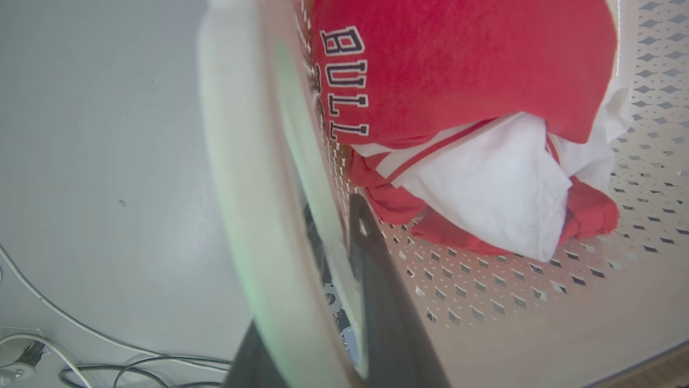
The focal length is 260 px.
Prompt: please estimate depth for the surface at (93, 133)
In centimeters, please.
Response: 32.7 centimeters

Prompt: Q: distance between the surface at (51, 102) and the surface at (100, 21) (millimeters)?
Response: 138 millimeters

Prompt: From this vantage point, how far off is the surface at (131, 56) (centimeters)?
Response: 35.9 centimeters

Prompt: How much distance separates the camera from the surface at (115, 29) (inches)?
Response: 14.4 inches

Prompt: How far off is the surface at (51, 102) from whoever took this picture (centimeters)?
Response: 35.6 centimeters

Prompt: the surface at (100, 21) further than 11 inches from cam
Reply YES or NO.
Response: YES

